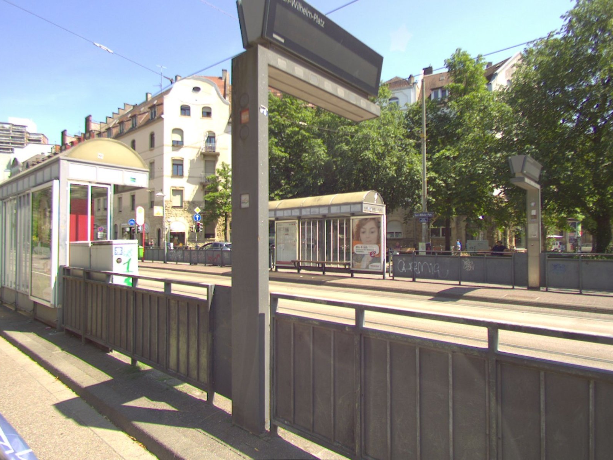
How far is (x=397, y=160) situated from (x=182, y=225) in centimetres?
2824

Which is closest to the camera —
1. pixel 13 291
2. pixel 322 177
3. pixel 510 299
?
pixel 13 291

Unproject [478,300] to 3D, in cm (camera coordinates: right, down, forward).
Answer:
(406, 161, 914)

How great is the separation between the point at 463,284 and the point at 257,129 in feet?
33.9

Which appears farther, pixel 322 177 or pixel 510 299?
pixel 322 177

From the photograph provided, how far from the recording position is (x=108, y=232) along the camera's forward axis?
6144 millimetres

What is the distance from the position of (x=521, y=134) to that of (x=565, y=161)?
2035 millimetres

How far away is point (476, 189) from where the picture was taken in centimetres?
2341

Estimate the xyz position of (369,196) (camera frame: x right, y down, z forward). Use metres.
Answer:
(2.14, -1.10, 13.07)

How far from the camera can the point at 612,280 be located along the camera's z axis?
9091mm

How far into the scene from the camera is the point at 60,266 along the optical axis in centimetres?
557

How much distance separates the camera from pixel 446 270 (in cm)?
1158

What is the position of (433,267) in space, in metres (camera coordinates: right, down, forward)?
(3.88, 1.12, 11.83)

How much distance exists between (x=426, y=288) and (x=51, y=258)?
28.0ft

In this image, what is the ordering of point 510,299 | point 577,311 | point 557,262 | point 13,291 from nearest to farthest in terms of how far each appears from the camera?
point 13,291
point 577,311
point 510,299
point 557,262

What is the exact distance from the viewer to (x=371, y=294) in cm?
1043

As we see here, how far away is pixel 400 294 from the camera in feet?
33.4

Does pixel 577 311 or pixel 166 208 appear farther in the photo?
pixel 166 208

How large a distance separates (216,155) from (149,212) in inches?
408

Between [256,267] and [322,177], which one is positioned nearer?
[256,267]

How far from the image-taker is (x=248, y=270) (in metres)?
17.4

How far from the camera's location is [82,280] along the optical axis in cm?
492

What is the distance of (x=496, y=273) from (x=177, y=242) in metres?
38.8
